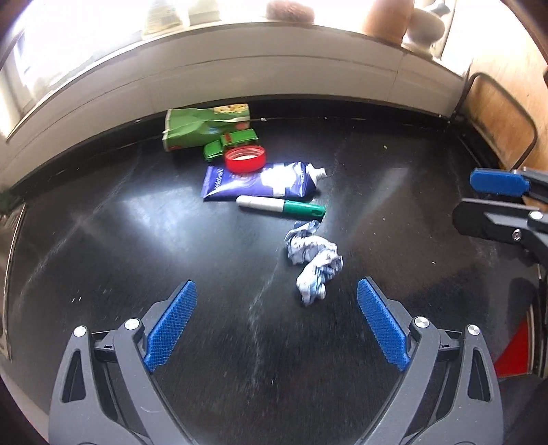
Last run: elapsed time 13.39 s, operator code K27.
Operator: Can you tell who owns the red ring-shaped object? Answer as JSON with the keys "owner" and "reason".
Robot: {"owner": null, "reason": "The photo doesn't show who owns it, so I can't tell."}
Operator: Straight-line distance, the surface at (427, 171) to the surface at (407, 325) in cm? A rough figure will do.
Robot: 34
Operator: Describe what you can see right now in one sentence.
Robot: An open gripper with blue pads reaches over a shiny black surface holding a crumpled pale wad, a green and white stick-like item, a dark blue patterned item, a red ring and some green items.
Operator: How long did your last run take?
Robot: 13.39 seconds
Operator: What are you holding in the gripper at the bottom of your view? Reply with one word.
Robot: Nothing
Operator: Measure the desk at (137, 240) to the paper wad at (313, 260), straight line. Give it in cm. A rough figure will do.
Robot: 20
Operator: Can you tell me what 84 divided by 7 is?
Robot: 84 divided by 7 is 12.
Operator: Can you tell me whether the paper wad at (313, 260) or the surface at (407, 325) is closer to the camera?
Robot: surface at (407, 325)
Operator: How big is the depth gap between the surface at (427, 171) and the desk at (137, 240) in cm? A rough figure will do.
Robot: 8
